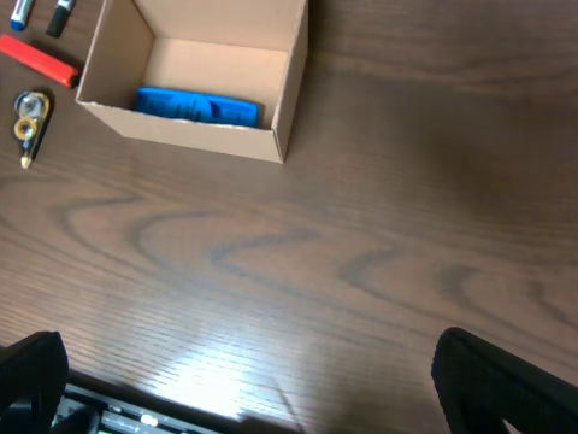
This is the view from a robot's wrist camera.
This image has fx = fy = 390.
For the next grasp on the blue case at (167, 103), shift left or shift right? left
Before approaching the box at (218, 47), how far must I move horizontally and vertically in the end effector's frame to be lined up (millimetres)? left: 35 mm; up: 60 mm
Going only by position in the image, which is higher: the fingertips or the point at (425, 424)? the fingertips
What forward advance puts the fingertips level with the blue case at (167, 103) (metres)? 0.362 m
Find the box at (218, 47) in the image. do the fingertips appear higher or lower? lower
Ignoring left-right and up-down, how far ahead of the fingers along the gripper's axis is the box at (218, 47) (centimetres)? 42.3 cm
